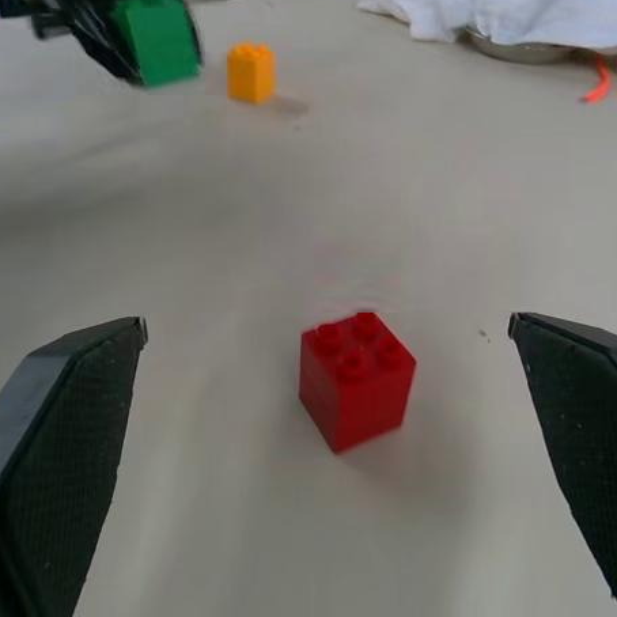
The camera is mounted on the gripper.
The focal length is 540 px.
Carrying the orange cube at x=249, y=60 to the red cube at x=358, y=368 means a horizontal move to the right in the frame.
Vertical direction in the photo, the orange cube at x=249, y=60 to the red cube at x=358, y=368: down.
the red cube at x=358, y=368 is the destination; in depth from the camera, the orange cube at x=249, y=60 goes closer
